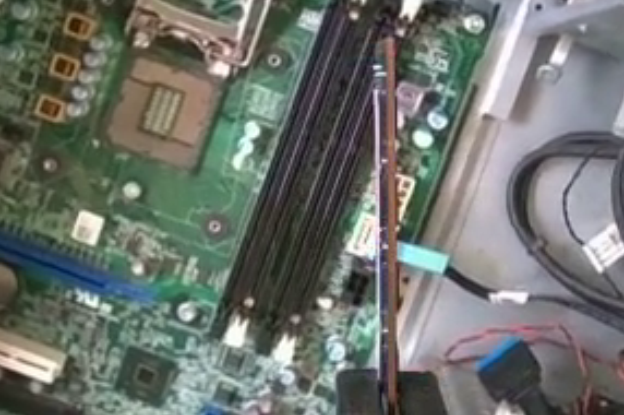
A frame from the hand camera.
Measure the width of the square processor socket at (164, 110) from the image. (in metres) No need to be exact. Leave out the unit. 0.04
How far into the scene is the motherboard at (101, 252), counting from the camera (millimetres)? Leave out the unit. 372
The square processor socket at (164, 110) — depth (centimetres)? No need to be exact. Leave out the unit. 37
